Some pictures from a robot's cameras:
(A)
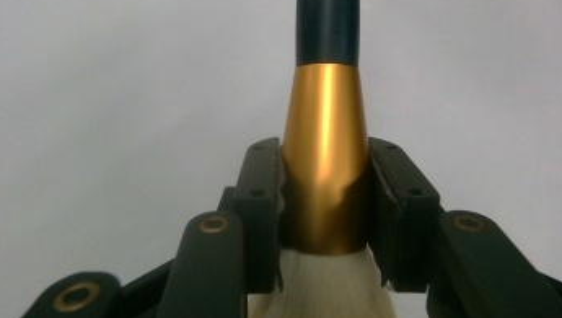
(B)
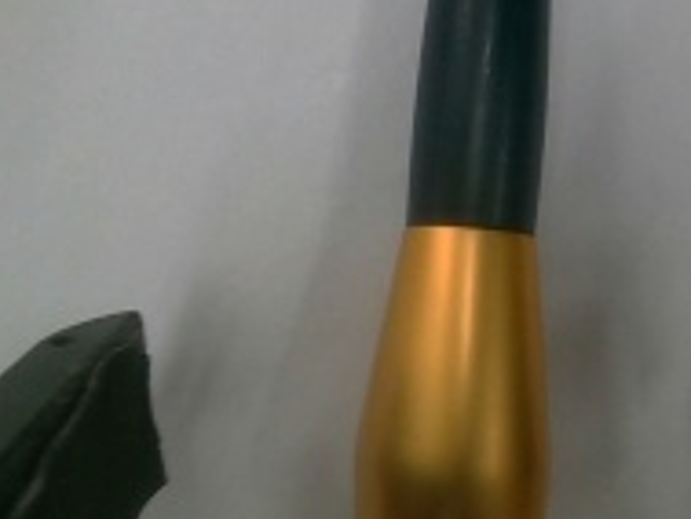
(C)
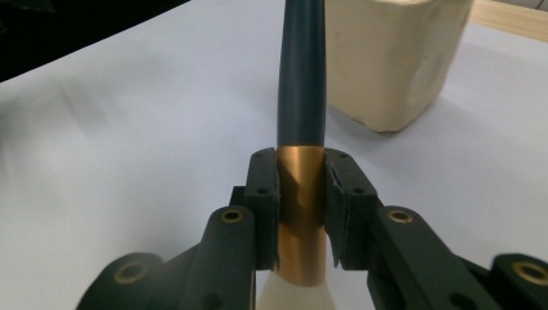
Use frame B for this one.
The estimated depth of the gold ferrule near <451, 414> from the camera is 9.2cm.
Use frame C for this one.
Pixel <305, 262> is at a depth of 8.2cm.
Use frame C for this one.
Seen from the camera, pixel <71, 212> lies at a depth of 23.7cm.
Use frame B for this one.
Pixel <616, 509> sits 11.7cm from the camera.
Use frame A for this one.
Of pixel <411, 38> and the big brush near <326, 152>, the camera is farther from pixel <411, 38>.
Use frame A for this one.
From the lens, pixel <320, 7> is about 7.4cm away.
